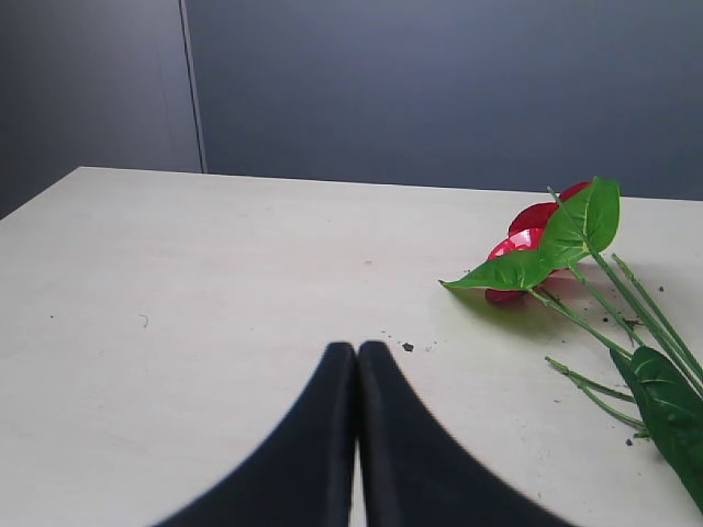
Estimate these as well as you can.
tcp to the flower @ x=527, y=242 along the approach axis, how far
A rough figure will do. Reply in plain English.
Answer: Around 34cm forward.
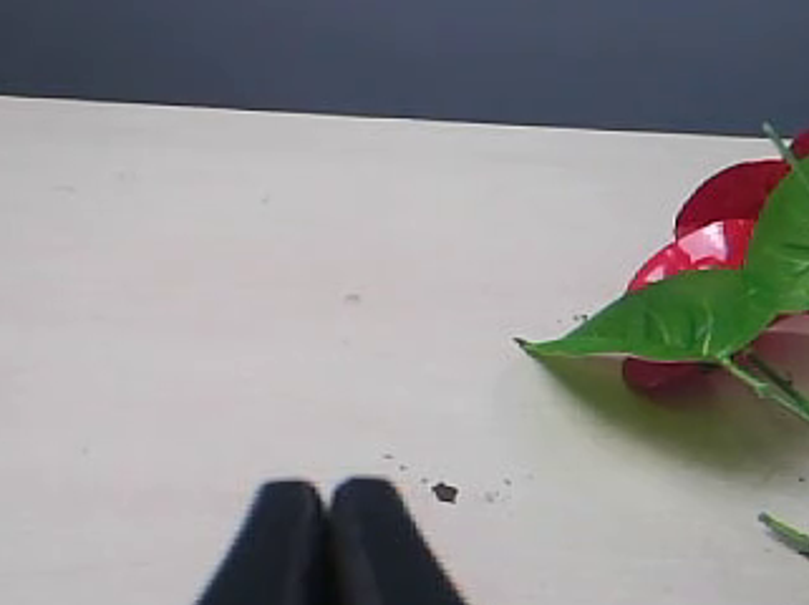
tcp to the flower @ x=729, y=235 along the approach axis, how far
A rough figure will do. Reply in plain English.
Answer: Around 35cm forward.
